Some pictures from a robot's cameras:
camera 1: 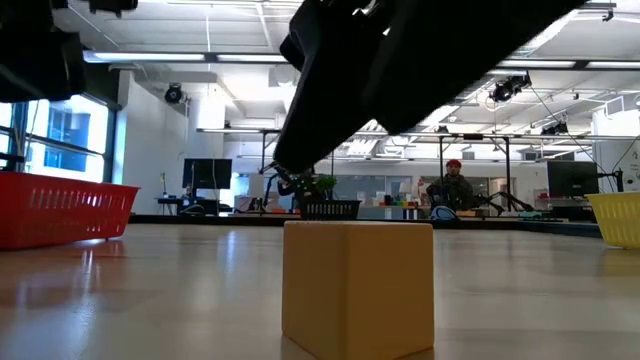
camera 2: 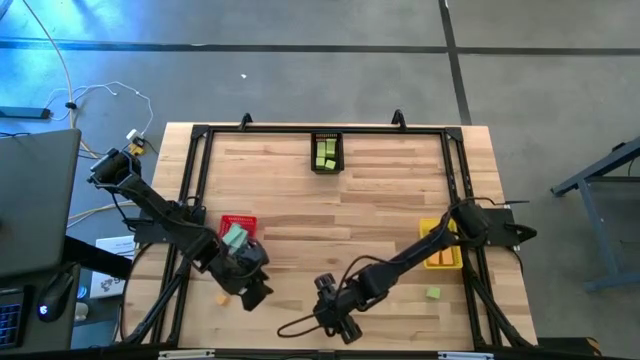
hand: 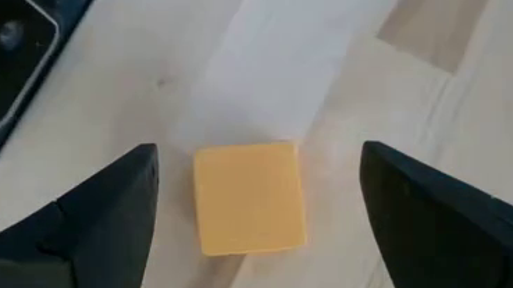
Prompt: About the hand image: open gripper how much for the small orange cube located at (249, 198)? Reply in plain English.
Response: About 31 mm.

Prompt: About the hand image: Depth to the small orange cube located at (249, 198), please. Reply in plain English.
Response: 127 mm or so.

